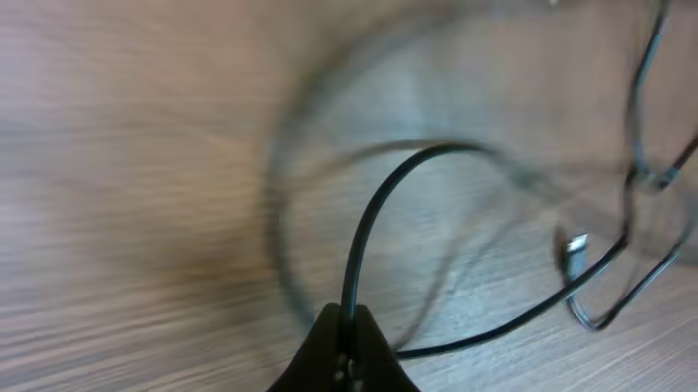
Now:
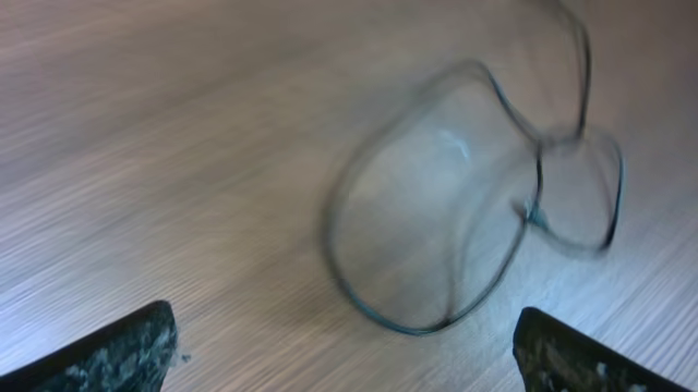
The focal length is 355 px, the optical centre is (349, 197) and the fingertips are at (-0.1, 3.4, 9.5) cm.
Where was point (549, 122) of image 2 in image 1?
[654, 150]
